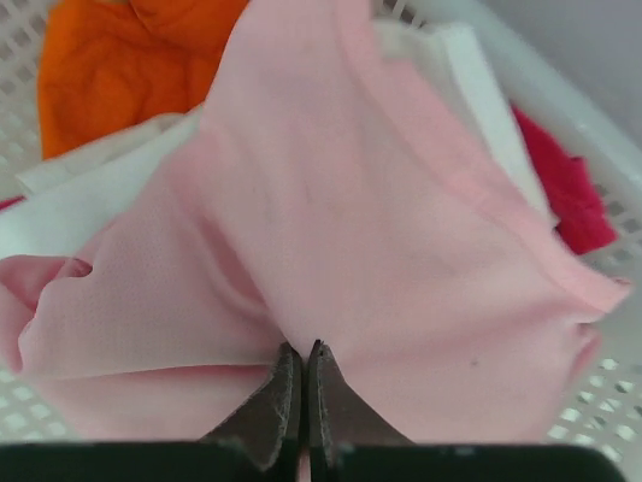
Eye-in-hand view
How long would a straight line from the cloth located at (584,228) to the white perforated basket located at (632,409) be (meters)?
about 0.111 metres
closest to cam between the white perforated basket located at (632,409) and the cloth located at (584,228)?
the cloth
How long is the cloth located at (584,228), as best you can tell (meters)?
about 0.059 metres
